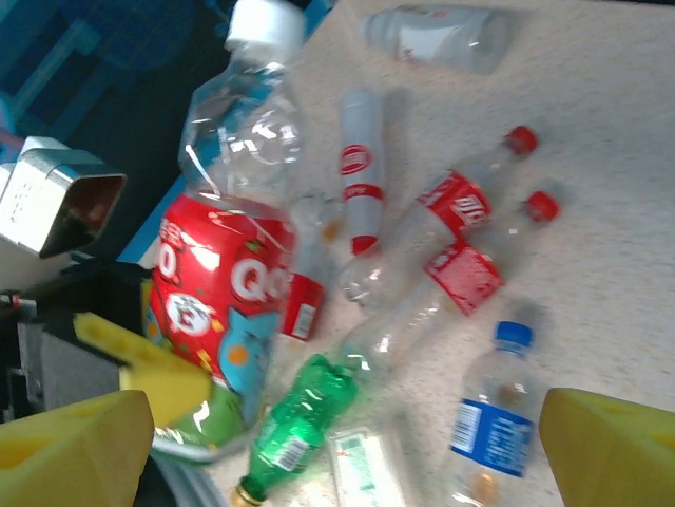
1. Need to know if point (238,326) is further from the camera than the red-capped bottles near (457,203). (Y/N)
N
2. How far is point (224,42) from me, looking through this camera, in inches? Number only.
26.4
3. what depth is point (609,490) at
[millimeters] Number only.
71
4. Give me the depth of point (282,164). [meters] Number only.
0.185
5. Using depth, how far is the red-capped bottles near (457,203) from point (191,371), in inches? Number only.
11.4
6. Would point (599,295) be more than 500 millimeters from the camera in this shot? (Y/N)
N
